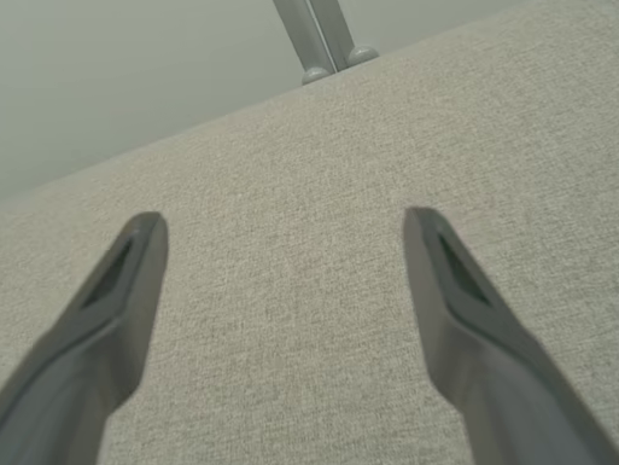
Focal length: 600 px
As far as I can tell, pixel <103, 355> is 8.0 cm from the camera.
Between pixel <247, 232> and pixel <362, 390>, the one more in the foreground is pixel <362, 390>.
Ranking pixel <360, 197> and pixel <547, 25> by depth, the farther comes out as pixel <547, 25>.
Along the camera's viewing axis, pixel <11, 251> is 42.3 cm out.
